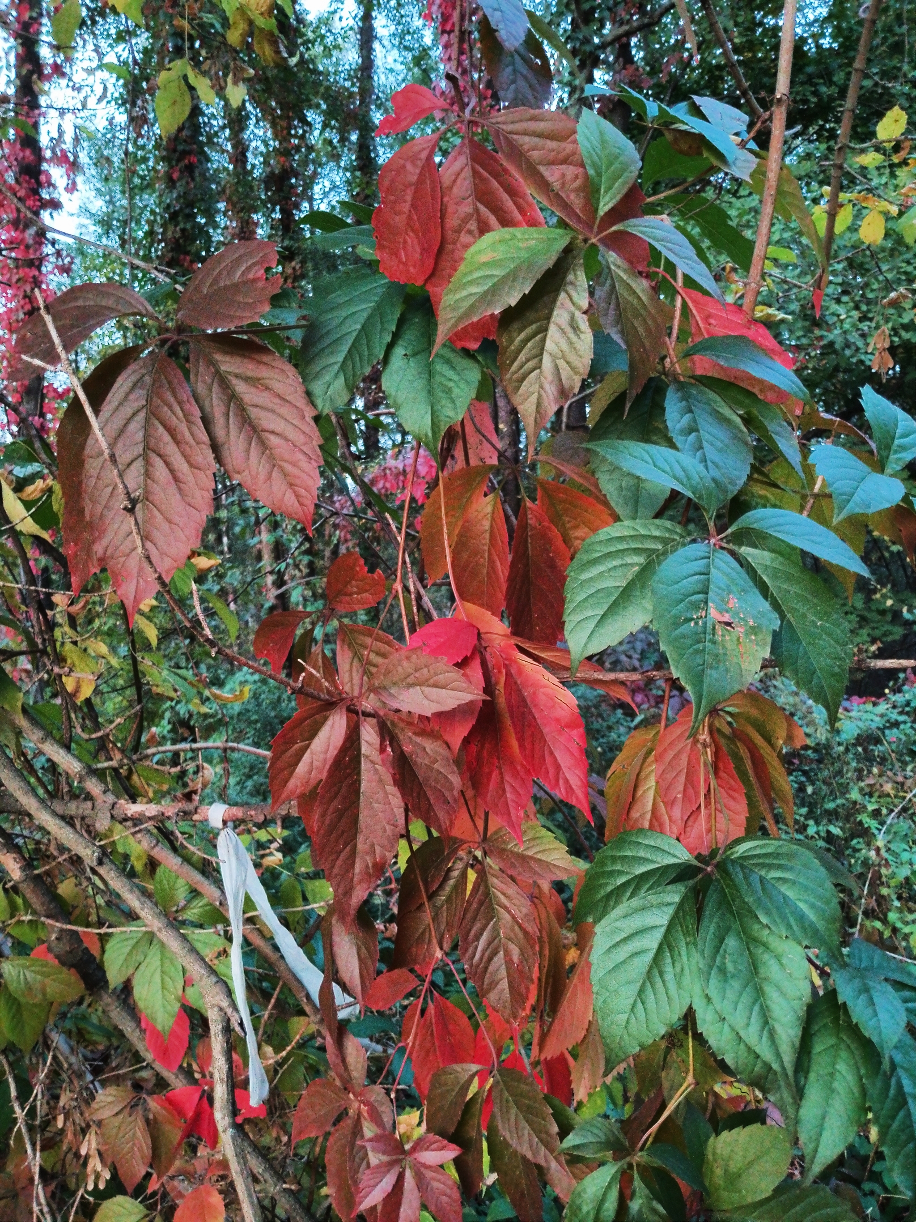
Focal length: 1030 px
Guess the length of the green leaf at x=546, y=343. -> It's about 90 millimeters long.
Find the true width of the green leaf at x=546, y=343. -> I'd say 41 millimeters.
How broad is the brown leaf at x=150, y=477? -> About 59 millimeters, judging by the image.
